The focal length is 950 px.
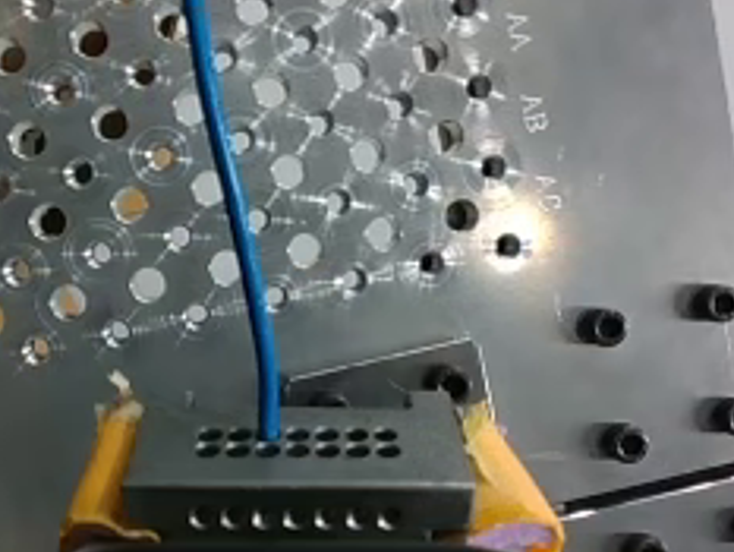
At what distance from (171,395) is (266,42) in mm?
89

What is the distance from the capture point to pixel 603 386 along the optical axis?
24.9cm

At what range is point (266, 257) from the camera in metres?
0.233

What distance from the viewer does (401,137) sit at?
237 millimetres

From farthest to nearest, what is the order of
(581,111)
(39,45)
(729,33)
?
(729,33) → (581,111) → (39,45)

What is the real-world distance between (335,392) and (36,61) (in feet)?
0.352

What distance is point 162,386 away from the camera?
23.0cm

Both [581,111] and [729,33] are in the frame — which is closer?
[581,111]

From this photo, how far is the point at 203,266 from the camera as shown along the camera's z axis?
23.1 cm

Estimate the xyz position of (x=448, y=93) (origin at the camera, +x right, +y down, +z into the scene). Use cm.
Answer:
(2.0, -4.5, 23.8)

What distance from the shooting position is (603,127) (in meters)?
0.245

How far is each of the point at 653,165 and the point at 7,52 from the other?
162 mm

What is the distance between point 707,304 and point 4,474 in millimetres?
180

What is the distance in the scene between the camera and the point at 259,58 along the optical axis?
0.230 meters

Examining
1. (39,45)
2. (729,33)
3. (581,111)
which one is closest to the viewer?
(39,45)

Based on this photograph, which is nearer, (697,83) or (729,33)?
(697,83)

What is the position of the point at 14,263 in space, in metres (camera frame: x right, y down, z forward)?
(-0.086, -0.003, 0.224)

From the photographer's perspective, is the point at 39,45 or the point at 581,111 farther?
the point at 581,111

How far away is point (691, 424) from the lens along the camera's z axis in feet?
0.831

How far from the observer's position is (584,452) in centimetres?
24.9

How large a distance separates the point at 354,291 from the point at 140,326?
0.177 ft

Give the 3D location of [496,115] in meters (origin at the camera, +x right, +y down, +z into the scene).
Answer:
(0.032, -0.040, 0.241)

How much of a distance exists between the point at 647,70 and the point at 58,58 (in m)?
0.145
